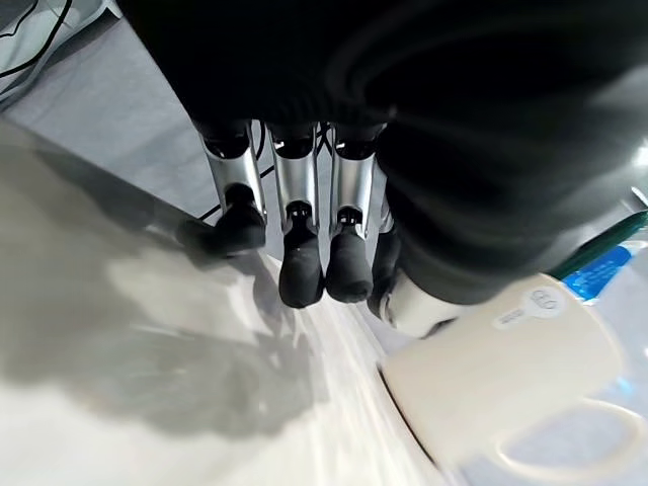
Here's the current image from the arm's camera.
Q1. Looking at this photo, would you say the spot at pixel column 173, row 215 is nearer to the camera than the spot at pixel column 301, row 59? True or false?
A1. false

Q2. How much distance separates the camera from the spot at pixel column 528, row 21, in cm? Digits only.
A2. 4.2

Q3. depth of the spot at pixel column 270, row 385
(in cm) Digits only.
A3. 10.2

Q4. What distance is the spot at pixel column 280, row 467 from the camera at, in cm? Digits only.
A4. 8.3

